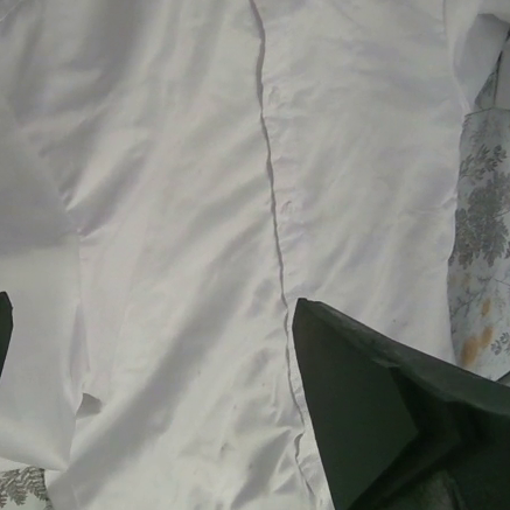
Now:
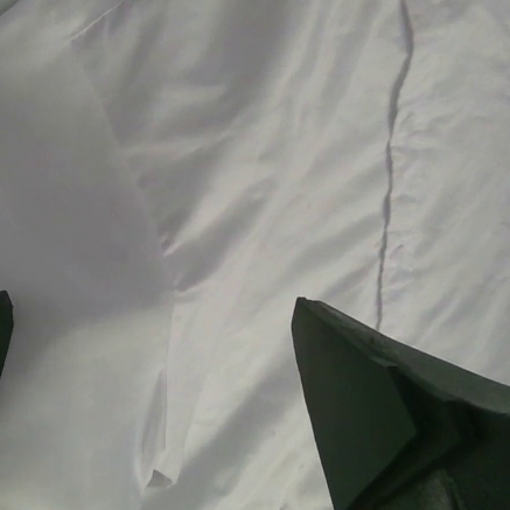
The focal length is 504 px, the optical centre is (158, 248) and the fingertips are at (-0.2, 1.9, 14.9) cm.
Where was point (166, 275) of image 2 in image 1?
[71, 226]
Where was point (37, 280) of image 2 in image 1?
out of view
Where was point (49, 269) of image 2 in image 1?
out of view
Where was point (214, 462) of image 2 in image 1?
[148, 402]
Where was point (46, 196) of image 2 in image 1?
out of view
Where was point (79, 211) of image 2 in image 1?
out of view
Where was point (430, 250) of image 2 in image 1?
[316, 204]
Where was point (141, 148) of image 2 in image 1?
[38, 126]
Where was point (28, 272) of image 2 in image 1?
out of view
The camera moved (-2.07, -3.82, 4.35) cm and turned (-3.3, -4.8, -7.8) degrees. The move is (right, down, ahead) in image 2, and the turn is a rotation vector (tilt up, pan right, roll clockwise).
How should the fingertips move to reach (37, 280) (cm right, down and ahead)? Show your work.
Same point in image 1: out of view, so can't triangulate
Depth ≈ 20.0 cm
Right of the camera = (x - centre x) · depth / focal length = (37 - 158) · 20.0 / 504 = -4.8 cm
Down from the camera = (y - centre y) · depth / focal length = (280 - 248) · 20.0 / 504 = 1.3 cm
From the fingertips = (right, down, depth) - fingertips = (-4.8, 1.3, 20.0) - (-0.2, 1.9, 14.9) = (-4.6, -0.6, 5.1) cm
Would closing now pinch that exact spot? no
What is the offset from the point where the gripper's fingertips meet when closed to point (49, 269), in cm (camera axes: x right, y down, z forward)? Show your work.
Same point in image 1: out of view, so can't triangulate
Depth ≈ 20.1 cm
Right of the camera = (x - centre x) · depth / focal length = (49 - 158) · 20.1 / 504 = -4.3 cm
Down from the camera = (y - centre y) · depth / focal length = (269 - 248) · 20.1 / 504 = 0.8 cm
From the fingertips = (right, down, depth) - fingertips = (-4.3, 0.8, 20.1) - (-0.2, 1.9, 14.9) = (-4.1, -1.1, 5.2) cm
Would closing now pinch that exact spot? no
